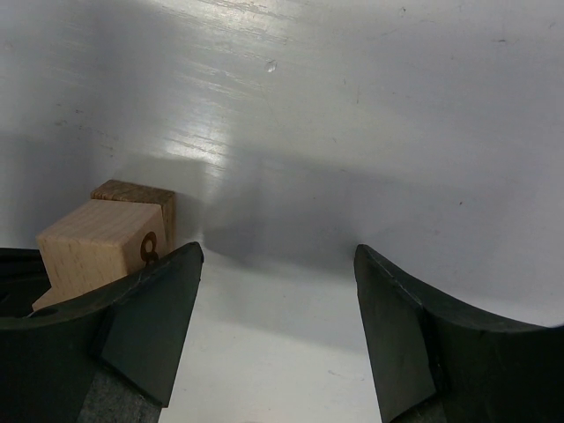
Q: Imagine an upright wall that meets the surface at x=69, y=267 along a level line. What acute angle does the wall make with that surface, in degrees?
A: 85
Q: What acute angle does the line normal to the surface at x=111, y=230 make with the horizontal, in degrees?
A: 1
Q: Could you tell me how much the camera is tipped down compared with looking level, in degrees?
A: 63
